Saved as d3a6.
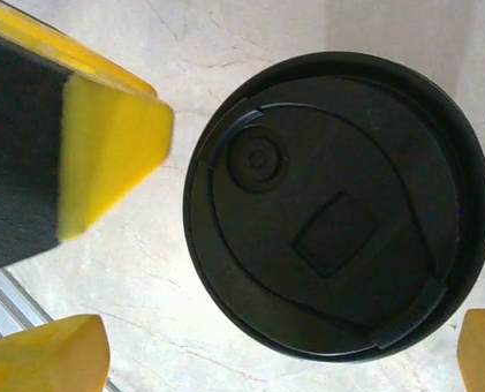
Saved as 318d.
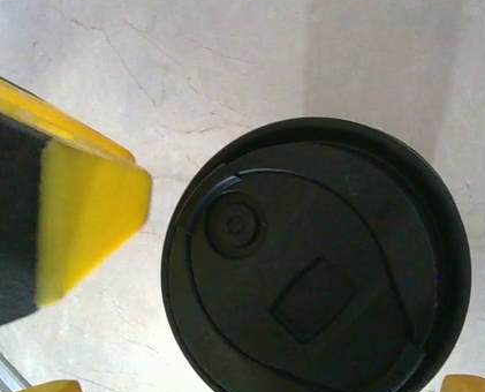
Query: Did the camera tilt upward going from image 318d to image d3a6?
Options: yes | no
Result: no
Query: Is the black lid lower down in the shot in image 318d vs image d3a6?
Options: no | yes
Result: yes
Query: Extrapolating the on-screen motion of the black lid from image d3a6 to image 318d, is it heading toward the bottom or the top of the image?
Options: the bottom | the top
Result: the bottom
